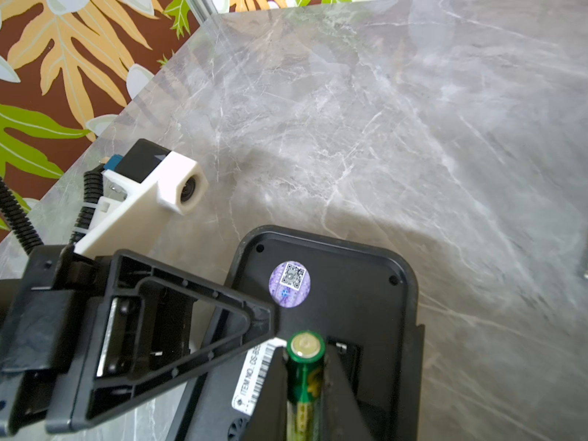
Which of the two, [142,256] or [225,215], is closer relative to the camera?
[142,256]

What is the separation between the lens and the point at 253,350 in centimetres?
14.6

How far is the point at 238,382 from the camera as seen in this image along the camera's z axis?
0.144 meters

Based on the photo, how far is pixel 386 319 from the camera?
0.420 ft

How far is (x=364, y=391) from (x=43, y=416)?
0.421 feet

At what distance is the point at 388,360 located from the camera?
120mm

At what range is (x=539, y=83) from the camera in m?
0.184

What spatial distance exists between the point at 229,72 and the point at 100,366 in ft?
1.268

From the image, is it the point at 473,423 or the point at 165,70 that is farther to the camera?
the point at 165,70

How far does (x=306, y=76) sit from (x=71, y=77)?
446 mm

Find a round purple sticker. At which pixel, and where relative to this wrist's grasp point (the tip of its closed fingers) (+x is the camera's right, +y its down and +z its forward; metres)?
(290,284), offset (-0.006, -0.014, 0.058)

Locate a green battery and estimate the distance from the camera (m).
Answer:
(304, 366), 0.079 m

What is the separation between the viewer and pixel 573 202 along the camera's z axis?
143 mm

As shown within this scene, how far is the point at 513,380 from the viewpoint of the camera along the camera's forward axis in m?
0.121

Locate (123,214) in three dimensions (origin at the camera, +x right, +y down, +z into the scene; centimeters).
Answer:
(-9.8, -0.3, 14.6)

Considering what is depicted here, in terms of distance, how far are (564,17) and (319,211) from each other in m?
0.258

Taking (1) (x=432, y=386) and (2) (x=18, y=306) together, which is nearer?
(2) (x=18, y=306)

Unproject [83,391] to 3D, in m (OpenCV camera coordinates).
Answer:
(-0.077, 0.058, 0.093)

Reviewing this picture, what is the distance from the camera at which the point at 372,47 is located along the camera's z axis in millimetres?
278
